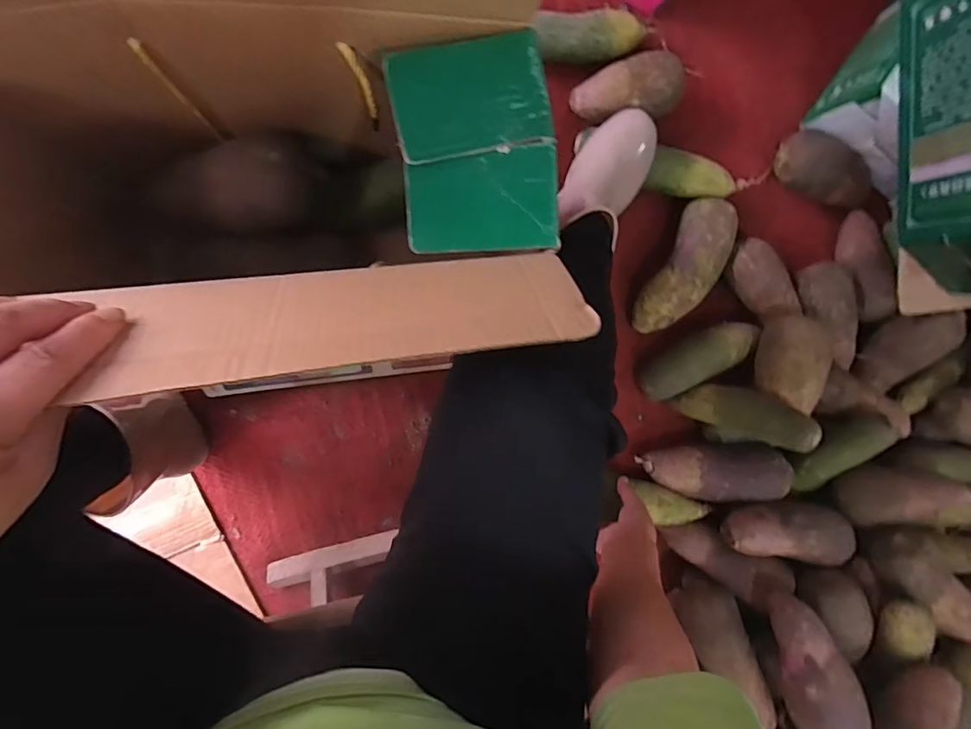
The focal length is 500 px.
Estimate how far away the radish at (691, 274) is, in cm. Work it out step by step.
Opposite edges: (723, 199), (650, 333)
Actual span: about 20.4 cm
Span in the image = sqrt((723 - 650)^2 + (333 - 199)^2) = 153 px
Distance = focal length * actual span / span in the image = 500 * 20.4 / 153 = 66.7 cm
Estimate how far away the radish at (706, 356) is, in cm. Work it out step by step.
Opposite edges: (639, 387), (758, 328)
Actual span: about 18.1 cm
Span in the image = sqrt((758 - 639)^2 + (387 - 328)^2) = 133 px
Distance = focal length * actual span / span in the image = 500 * 18.1 / 133 = 68.0 cm
